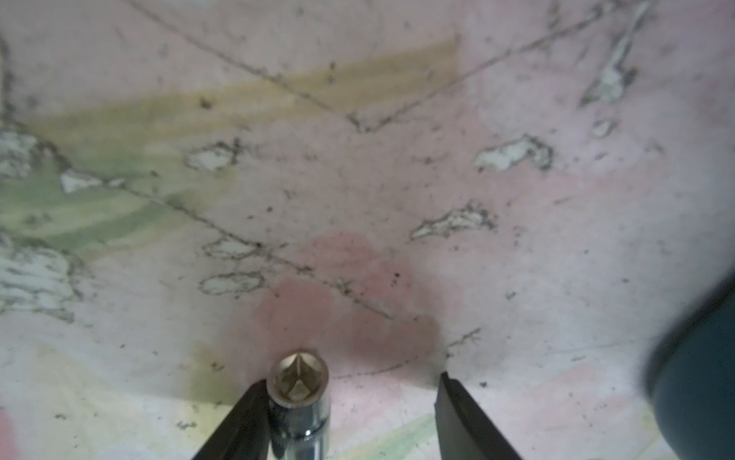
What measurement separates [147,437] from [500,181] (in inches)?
5.14

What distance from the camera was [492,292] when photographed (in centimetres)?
8.8

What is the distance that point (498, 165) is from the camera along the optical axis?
2.79 inches

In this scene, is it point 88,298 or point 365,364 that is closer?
point 88,298

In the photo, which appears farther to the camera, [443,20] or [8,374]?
[8,374]

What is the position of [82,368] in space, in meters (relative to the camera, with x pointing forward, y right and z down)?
(0.082, -0.080, 0.036)

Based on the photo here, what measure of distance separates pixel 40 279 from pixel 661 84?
14.6 centimetres

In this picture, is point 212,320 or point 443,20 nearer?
point 443,20

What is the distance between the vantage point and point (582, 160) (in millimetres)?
73

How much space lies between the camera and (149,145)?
59 millimetres

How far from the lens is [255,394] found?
0.086 meters

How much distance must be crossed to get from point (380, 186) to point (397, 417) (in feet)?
0.269

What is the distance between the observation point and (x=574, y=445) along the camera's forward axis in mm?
132

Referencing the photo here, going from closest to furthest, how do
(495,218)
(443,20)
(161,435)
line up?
(443,20)
(495,218)
(161,435)

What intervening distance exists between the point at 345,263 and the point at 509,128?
0.047 metres

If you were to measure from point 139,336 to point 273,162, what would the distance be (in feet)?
0.198

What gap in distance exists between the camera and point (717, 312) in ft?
0.320

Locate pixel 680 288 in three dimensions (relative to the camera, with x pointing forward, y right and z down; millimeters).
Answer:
(96, 94, 16)

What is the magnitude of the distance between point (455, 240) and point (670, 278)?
70mm

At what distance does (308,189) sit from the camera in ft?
0.221

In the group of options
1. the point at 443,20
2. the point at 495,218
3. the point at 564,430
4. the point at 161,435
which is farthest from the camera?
the point at 564,430

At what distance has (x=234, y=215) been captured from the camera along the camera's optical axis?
68 millimetres

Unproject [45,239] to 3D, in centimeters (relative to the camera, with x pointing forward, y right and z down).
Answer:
(6.5, -7.2, 0.2)
